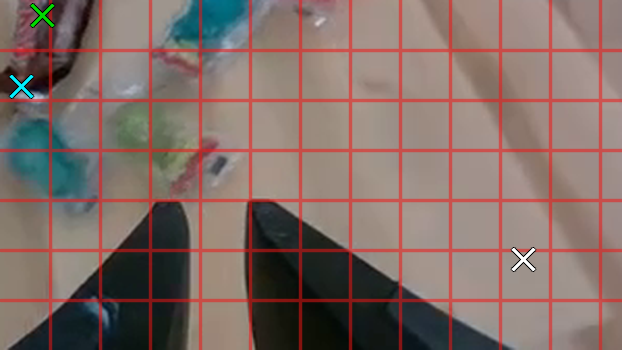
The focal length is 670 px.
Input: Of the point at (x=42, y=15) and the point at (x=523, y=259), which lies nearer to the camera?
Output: point at (x=523, y=259)
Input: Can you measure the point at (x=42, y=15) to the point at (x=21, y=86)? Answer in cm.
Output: 3.5
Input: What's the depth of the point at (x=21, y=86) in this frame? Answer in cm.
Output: 27.7
